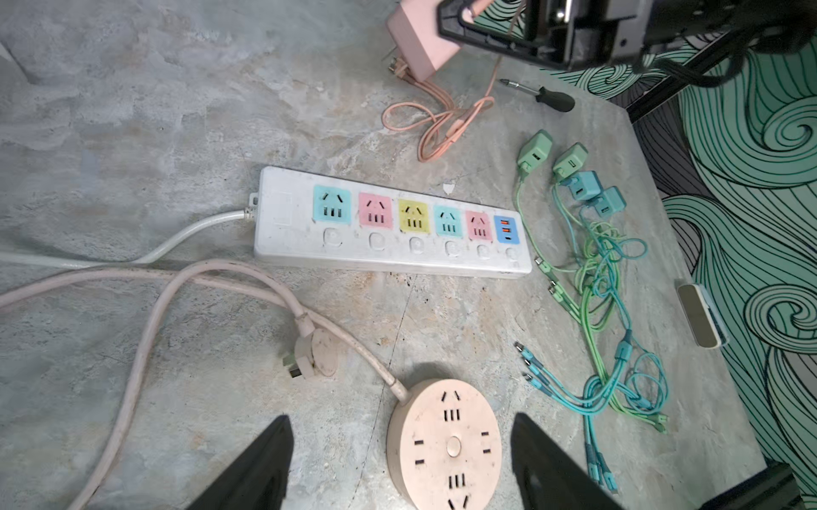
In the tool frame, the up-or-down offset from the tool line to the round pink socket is 145 mm down.
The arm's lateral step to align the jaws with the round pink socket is 37 mm to the right.
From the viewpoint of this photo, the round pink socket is 239 mm away.
